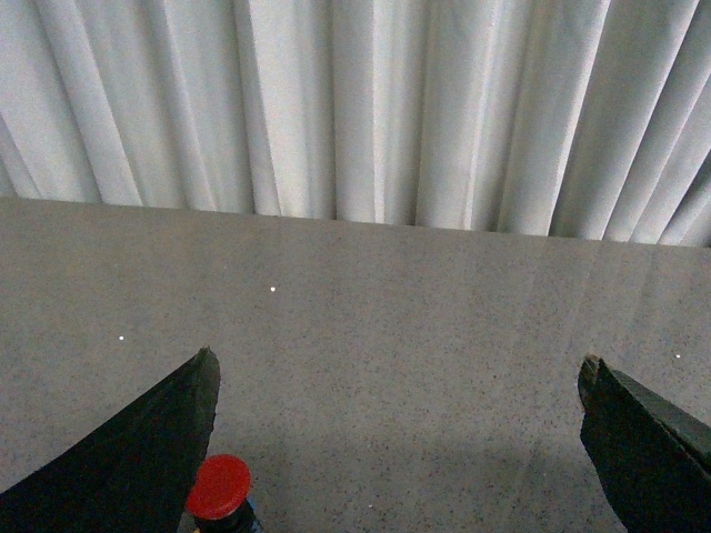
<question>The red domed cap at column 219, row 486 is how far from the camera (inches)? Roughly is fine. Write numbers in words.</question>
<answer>nine inches</answer>
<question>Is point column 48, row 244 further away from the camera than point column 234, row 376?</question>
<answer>yes</answer>
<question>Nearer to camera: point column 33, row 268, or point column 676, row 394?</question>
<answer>point column 676, row 394</answer>
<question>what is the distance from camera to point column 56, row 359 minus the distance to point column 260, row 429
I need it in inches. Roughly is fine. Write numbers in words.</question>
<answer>three inches</answer>
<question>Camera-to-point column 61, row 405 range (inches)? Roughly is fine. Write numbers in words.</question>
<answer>fifteen inches</answer>
